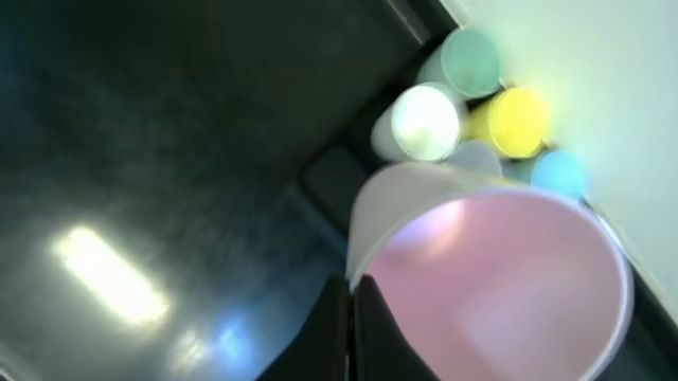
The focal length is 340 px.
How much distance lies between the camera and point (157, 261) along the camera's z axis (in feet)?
1.090

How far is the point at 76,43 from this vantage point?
1.060 feet

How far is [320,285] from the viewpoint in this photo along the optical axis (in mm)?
379

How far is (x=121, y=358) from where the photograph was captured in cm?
31.7

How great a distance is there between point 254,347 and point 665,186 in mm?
464

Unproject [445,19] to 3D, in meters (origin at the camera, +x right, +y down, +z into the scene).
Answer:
(0.132, -0.199, 0.395)

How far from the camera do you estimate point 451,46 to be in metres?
0.346

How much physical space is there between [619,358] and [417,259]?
21.31 inches

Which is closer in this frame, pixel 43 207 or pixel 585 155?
pixel 43 207

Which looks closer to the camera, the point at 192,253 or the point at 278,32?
the point at 192,253

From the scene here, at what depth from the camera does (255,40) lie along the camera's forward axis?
374 mm

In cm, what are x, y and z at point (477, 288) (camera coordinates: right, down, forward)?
(6.2, 4.1, 14.5)

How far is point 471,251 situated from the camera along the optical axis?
153mm

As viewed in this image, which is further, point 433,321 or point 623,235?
point 623,235

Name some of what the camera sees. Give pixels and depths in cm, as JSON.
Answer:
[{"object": "pink cup", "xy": [498, 280], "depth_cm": 13.9}]

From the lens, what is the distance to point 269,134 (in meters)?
0.373

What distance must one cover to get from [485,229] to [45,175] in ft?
1.199

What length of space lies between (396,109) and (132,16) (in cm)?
27.8
